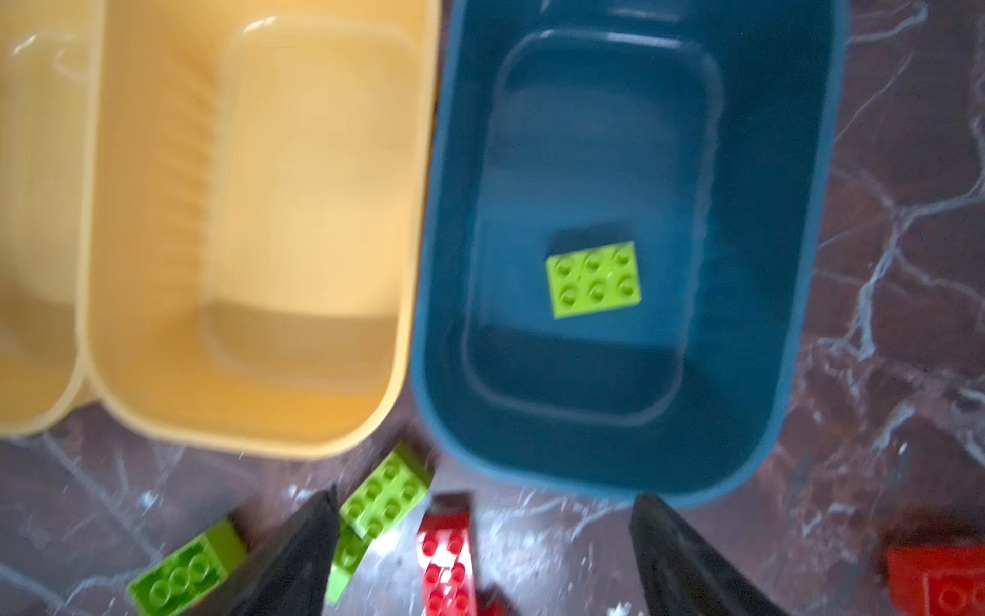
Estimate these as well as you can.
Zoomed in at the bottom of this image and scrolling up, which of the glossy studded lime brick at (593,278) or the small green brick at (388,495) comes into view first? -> The small green brick.
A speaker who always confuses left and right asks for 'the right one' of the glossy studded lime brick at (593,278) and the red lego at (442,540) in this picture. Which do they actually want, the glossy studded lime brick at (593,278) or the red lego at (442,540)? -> The red lego.
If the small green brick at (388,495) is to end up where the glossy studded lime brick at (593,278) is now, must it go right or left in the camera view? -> Right.
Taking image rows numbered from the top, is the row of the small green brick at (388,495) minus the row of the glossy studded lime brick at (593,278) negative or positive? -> Positive.
